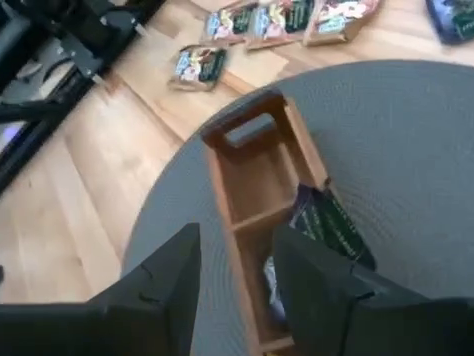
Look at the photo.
The lateral correction needed for the dark sachet near (331, 225) is to the right.
